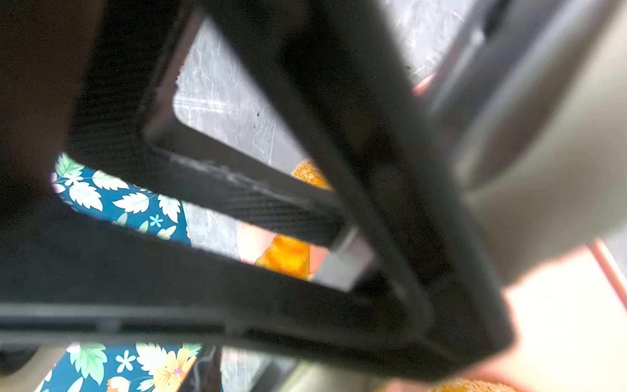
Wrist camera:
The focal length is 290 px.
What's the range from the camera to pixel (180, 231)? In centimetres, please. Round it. 64 cm from the camera.
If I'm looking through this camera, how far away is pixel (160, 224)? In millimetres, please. Close to 616 mm.
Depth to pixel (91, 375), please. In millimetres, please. Its depth is about 452 mm.
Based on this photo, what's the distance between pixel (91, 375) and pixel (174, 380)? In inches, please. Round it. approx 6 in
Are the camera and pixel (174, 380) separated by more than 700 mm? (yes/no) no
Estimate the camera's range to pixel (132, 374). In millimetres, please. About 491 mm.
